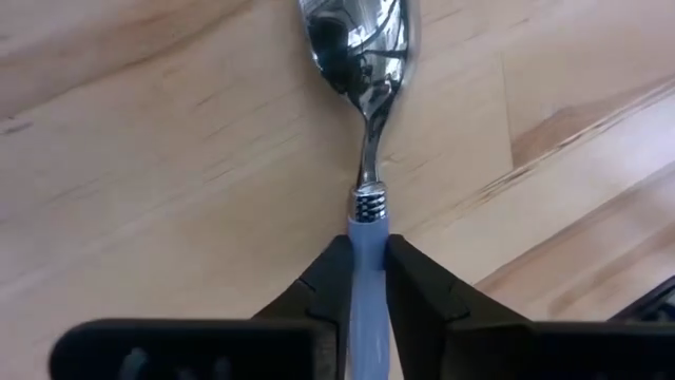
The end effector points straight at the spoon at pixel (360, 63) after shifting 0.6 cm left and 5.6 cm up.
